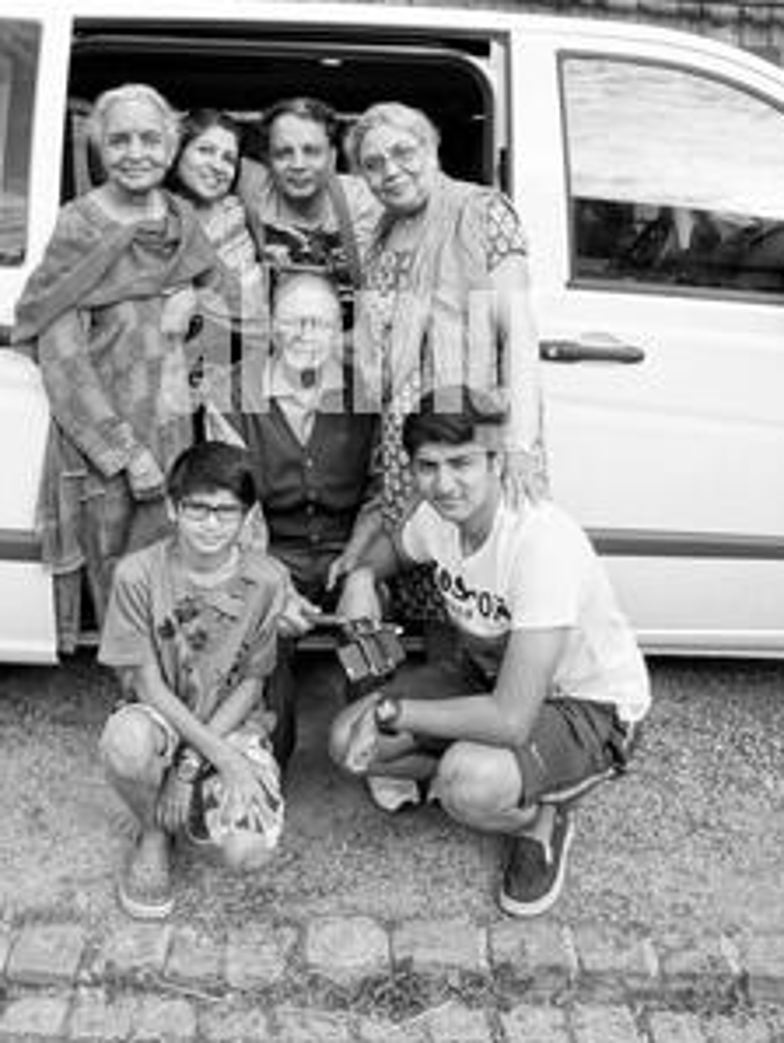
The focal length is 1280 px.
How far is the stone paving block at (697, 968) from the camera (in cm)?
231.1
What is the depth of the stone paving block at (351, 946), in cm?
235.9
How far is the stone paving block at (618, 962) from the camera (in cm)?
232.1
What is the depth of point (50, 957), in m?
2.328
